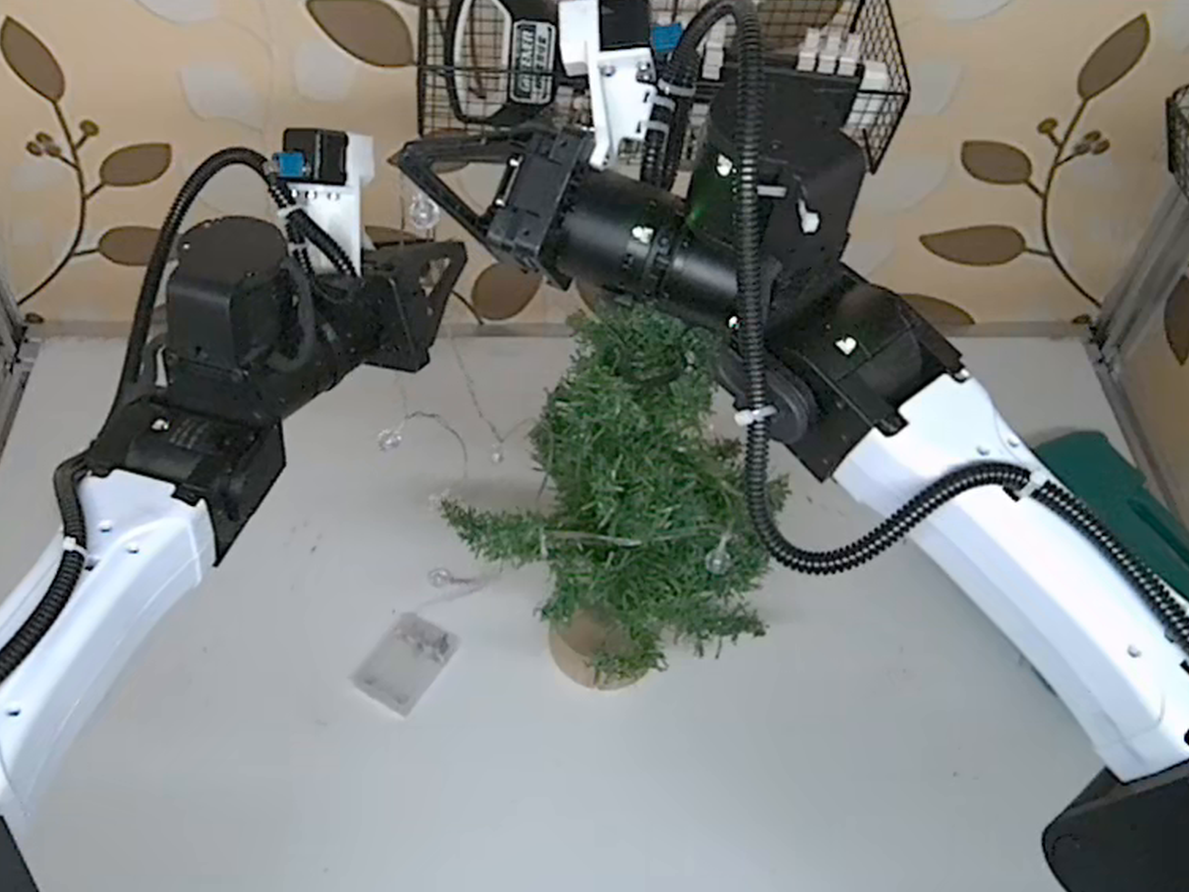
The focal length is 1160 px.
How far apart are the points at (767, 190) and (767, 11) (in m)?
0.55
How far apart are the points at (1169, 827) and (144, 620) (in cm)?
44.2
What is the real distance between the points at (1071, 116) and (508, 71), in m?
0.56
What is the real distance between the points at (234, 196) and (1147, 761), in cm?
92.1
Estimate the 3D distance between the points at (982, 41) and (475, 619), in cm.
66.8
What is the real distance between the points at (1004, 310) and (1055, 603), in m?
0.86
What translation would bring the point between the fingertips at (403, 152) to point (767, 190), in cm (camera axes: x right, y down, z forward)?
16.3, 4.8, -12.7
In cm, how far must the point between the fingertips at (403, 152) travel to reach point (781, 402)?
24.4
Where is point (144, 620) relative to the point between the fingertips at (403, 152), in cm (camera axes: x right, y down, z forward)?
-11.5, 23.8, -7.7
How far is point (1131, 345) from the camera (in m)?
1.25
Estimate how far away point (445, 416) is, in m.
0.86
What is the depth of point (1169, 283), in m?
1.19
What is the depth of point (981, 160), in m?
1.11
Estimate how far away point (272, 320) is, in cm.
60.9
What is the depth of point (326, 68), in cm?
102.6
